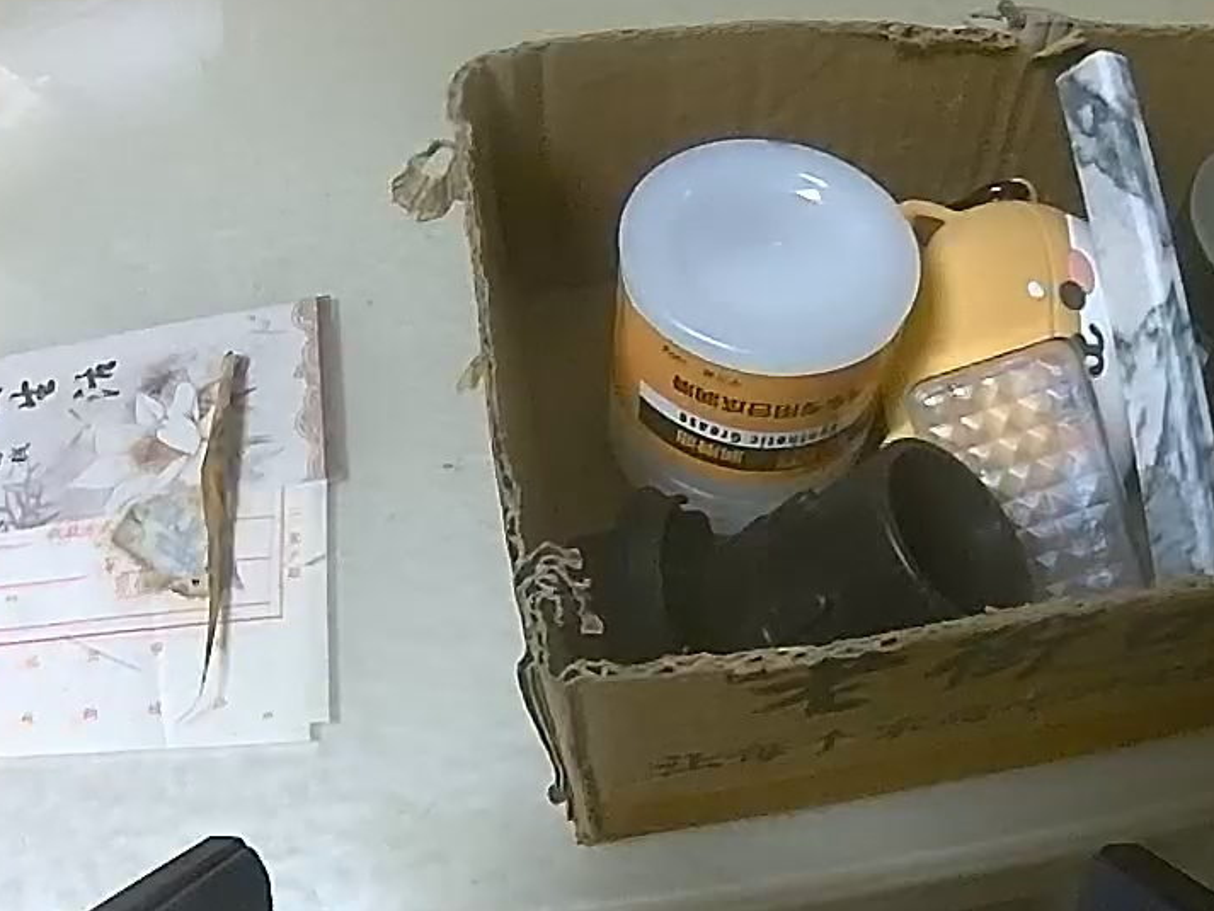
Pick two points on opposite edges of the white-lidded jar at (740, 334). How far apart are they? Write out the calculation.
Physical span ≈ 4.7 cm
Endpoints: (615, 329), (892, 342)
Span in the image = √((892 − 615)² + (342 − 329)²) = 277 px
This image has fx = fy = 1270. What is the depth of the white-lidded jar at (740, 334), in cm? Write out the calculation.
Depth = focal length × physical span ÷ span in the image = 1270 × 4.7 ÷ 277 = 21.5 cm
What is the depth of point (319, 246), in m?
0.295
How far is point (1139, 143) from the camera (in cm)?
22.3
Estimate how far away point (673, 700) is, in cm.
17.4
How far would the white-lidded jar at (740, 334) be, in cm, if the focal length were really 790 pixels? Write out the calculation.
Depth = focal length × physical span ÷ span in the image = 790 × 4.7 ÷ 277 = 13.4 cm
